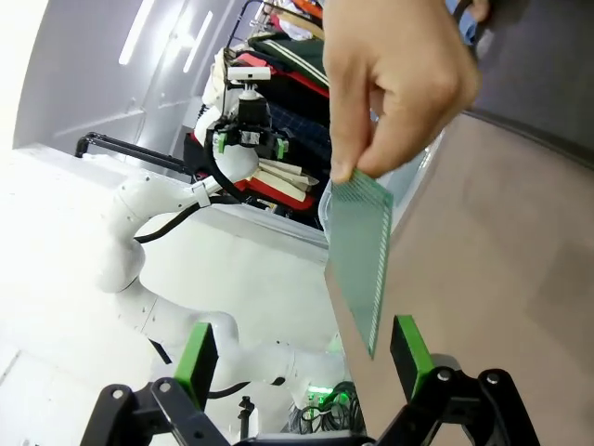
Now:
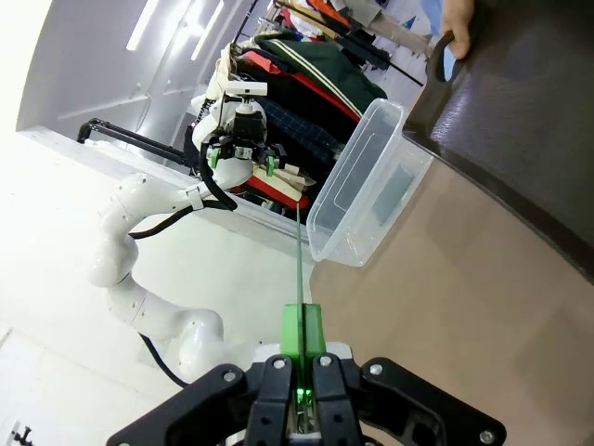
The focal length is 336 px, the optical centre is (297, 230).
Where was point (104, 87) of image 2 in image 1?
[99, 102]
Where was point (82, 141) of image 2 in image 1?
[80, 156]
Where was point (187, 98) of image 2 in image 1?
[181, 112]
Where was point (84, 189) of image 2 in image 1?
[85, 202]
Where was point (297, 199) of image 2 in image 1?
[301, 199]
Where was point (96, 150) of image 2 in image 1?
[94, 163]
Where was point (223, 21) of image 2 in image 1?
[213, 32]
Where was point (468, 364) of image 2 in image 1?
[510, 329]
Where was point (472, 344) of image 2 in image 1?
[513, 307]
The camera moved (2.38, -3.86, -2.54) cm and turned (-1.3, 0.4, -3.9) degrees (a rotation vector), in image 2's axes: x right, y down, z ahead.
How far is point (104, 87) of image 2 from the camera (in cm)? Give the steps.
In image 1: (99, 102)
Lens distortion: too large to triangulate
Depth ≈ 244.2 cm
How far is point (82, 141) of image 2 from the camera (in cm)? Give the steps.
In image 1: (80, 156)
Lens distortion: too large to triangulate
Depth ≈ 182.8 cm
